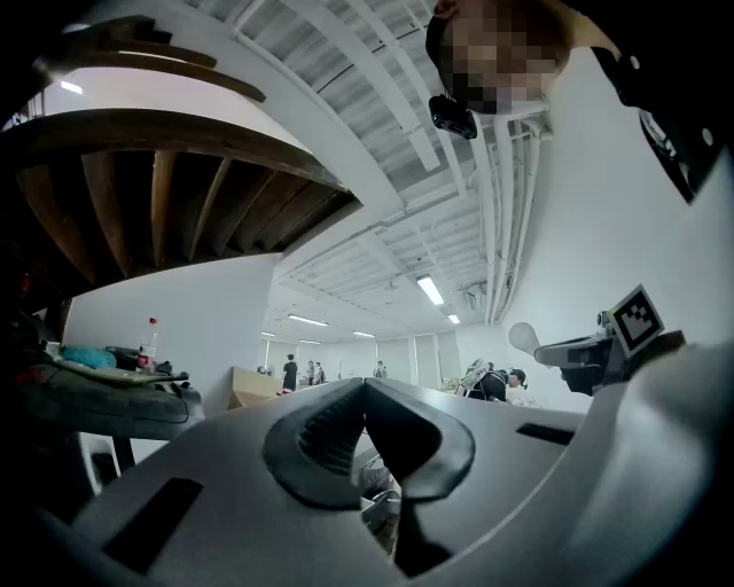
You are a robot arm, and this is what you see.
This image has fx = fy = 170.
Query: In this picture, how far from the camera is pixel x=312, y=323? In m, please. Digits only.
Result: 4.40
Query: What's the camera's distance to pixel x=397, y=267? In m, please. Digits only.
Result: 2.21
Query: pixel x=395, y=358 or pixel x=295, y=206 nearer to camera
Result: pixel x=295, y=206
Query: Tell me which of pixel x=385, y=261 and pixel x=479, y=161 is more distant from the lens.
Result: pixel x=385, y=261
Query: Pixel x=498, y=359 is how far from the camera? In m, please. Digits only.
Result: 4.09
